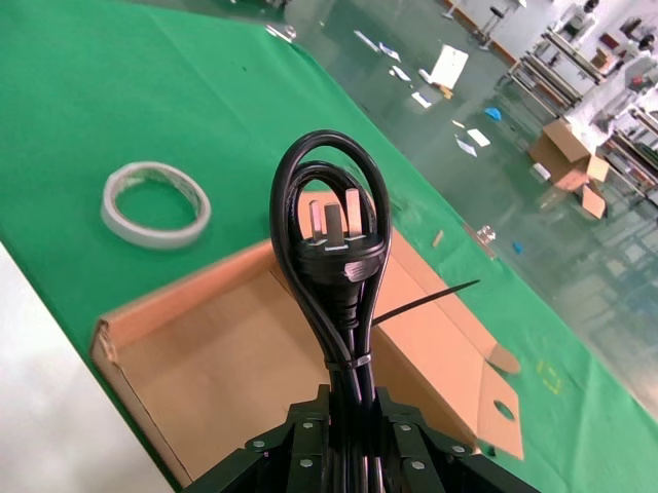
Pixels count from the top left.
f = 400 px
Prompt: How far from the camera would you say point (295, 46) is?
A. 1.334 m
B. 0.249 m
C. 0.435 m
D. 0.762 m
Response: D. 0.762 m

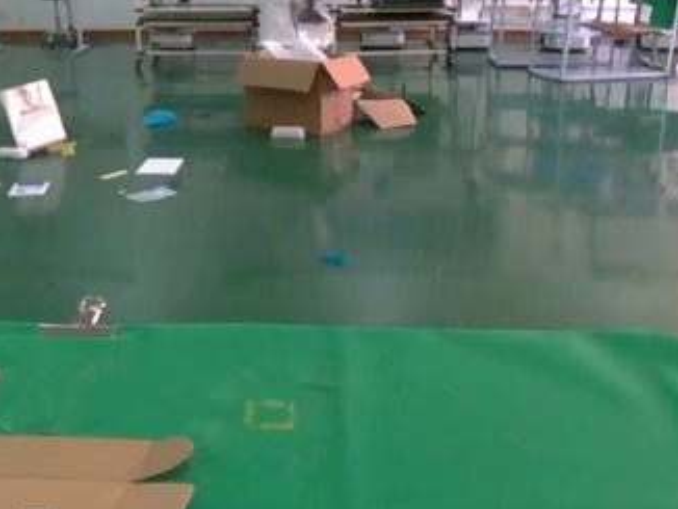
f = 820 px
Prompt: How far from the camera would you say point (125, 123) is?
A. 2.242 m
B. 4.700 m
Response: B. 4.700 m

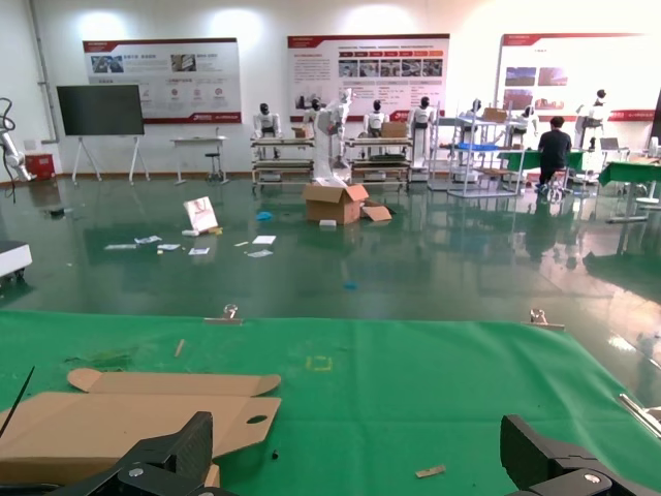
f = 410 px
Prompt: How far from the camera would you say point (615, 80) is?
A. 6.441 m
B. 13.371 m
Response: A. 6.441 m

